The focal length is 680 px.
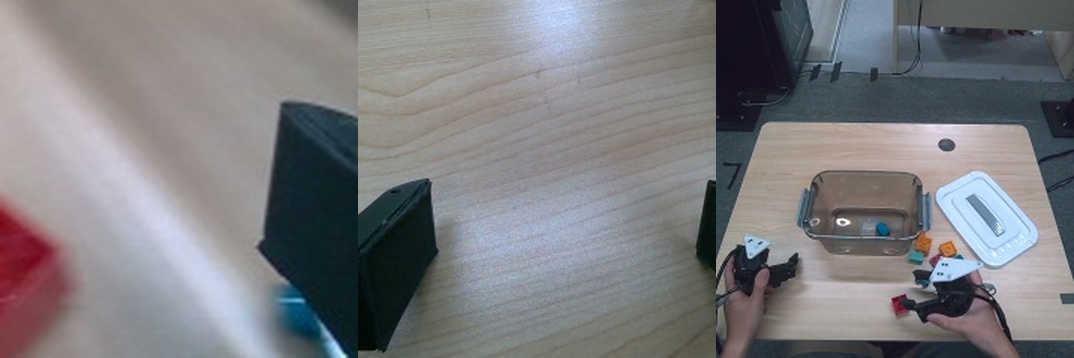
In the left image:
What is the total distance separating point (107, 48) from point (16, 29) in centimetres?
2.7

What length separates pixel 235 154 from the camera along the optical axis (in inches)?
6.38

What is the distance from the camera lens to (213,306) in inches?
5.69

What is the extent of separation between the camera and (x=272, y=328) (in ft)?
0.467

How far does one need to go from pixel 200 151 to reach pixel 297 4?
51mm

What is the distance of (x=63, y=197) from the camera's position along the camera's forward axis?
15.7 cm

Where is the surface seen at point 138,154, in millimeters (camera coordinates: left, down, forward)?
(10, -6, 162)

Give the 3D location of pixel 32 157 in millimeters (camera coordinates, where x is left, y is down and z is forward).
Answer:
(35, -5, 162)

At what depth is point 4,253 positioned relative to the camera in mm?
133

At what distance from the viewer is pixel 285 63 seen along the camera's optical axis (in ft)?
0.574

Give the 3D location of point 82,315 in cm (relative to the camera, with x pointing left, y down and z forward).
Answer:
(2.0, 2.8, 14.3)

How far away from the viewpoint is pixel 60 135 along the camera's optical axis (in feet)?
0.542

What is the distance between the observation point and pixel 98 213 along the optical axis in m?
0.154

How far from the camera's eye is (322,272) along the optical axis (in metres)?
0.094

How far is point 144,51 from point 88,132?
29mm

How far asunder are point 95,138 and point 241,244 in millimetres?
42

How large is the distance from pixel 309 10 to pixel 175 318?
89mm
